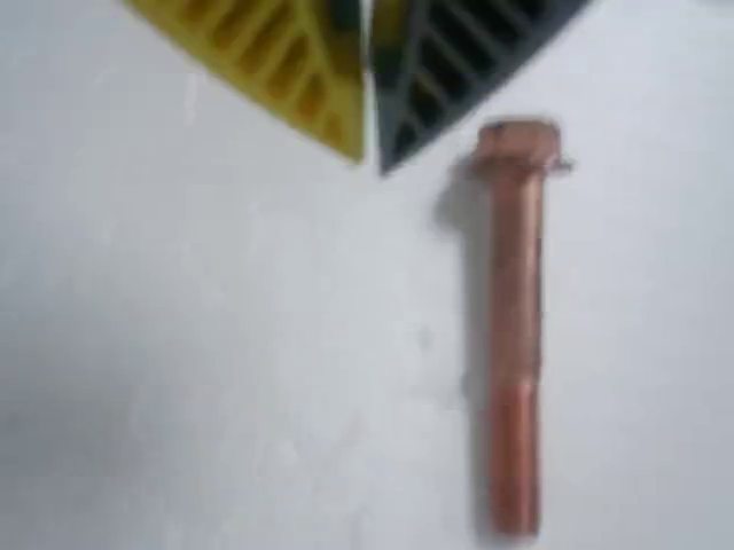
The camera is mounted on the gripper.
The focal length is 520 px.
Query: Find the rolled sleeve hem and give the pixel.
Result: There isn't a rolled sleeve hem in this view.
